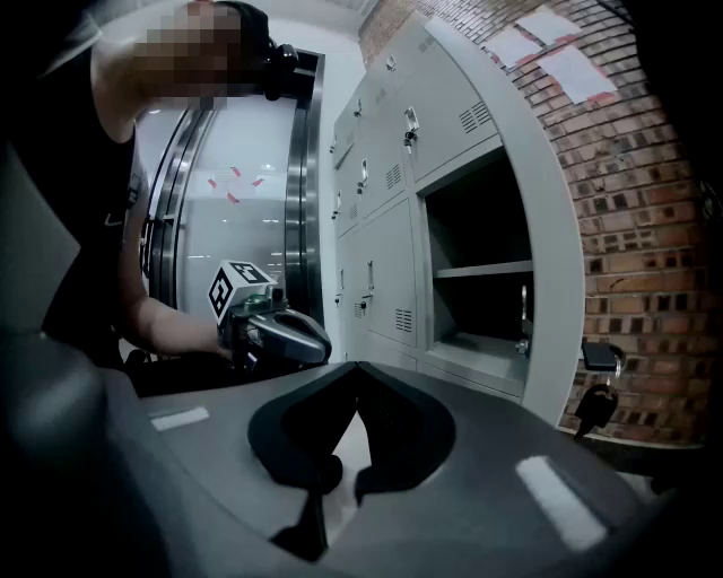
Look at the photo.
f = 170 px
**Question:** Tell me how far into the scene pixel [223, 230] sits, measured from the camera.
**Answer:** about 90.6 centimeters

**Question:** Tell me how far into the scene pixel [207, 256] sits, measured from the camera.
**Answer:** about 86.6 centimeters

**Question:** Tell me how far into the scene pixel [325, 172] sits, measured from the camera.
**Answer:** about 99.1 centimeters

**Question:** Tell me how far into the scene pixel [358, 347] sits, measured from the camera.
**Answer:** about 75.3 centimeters

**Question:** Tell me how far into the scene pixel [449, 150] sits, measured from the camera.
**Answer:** about 32.4 centimeters

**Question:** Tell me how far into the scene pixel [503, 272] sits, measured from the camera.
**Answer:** about 25.2 centimeters

